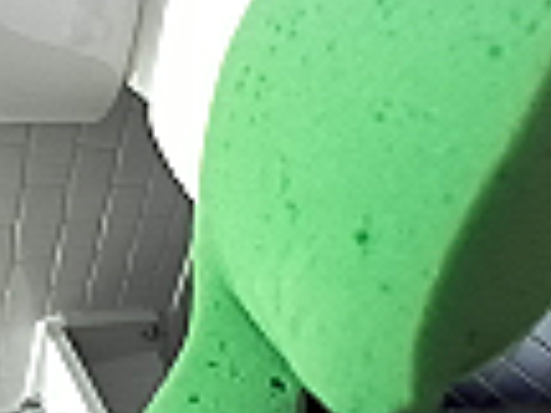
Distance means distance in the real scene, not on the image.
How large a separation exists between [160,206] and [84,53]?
496mm

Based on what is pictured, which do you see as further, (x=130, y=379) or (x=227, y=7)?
(x=130, y=379)

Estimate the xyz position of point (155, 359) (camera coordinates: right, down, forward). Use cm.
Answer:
(-30.9, 39.5, 114.6)

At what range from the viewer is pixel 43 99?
1.813 ft

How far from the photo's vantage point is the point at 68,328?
96.2 cm

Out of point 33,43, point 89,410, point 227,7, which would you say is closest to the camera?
point 227,7

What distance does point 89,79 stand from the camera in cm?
56.3

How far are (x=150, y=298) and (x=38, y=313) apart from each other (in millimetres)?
266

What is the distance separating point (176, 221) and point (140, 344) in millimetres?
340

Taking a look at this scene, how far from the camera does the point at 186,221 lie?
1.066 metres

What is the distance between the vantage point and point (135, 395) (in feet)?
3.417

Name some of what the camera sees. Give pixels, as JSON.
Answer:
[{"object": "sponge", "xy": [400, 175]}]

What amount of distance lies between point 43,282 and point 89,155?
0.293 meters

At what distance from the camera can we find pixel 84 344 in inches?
39.69

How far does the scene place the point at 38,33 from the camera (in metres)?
0.494

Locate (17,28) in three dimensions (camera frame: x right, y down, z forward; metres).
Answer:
(-0.283, -0.196, 0.481)

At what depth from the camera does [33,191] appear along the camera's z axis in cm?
79.4

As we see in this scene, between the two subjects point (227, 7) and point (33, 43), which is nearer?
point (227, 7)
